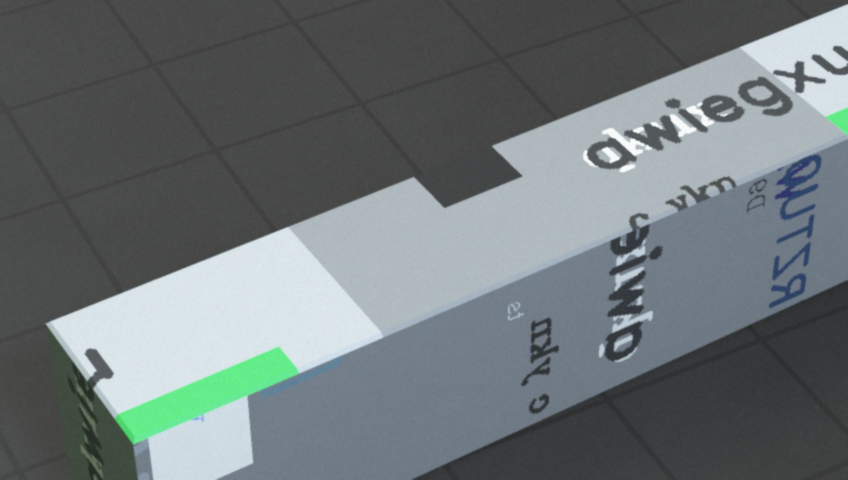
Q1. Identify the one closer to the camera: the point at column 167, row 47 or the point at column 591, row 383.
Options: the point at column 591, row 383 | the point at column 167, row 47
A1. the point at column 591, row 383

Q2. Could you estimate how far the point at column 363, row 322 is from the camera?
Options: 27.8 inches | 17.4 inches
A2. 17.4 inches

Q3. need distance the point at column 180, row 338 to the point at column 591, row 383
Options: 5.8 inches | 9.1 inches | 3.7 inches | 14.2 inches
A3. 3.7 inches

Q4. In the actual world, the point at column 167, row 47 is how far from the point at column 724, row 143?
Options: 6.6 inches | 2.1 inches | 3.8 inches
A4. 6.6 inches

